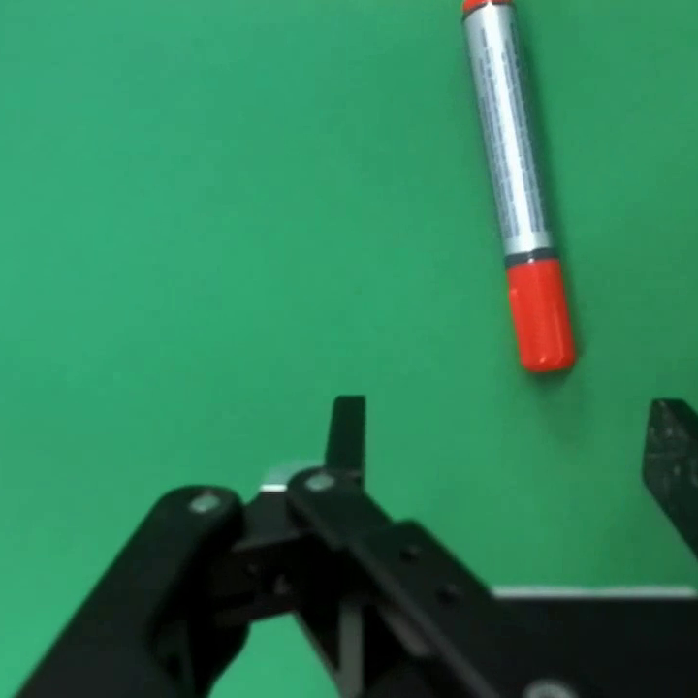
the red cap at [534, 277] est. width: 18 millimetres
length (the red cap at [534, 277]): 38 millimetres
